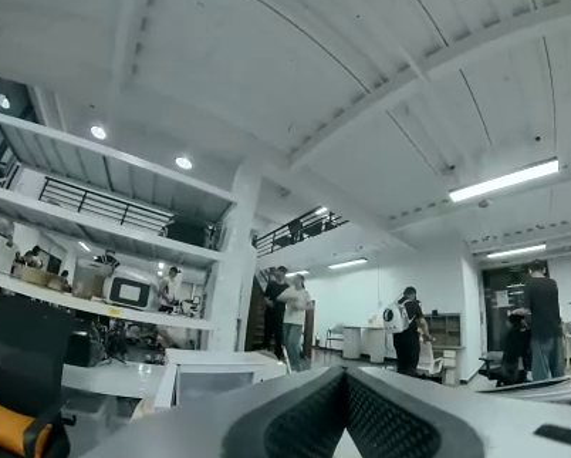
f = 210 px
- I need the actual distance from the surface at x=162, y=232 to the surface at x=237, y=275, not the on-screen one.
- 69 centimetres.
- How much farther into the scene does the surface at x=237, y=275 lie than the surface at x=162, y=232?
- 37 centimetres.
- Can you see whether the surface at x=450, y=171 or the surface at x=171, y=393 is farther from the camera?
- The surface at x=450, y=171.
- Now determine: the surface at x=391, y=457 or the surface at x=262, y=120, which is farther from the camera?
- The surface at x=262, y=120.
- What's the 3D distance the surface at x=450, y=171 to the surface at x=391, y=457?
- 287 centimetres.
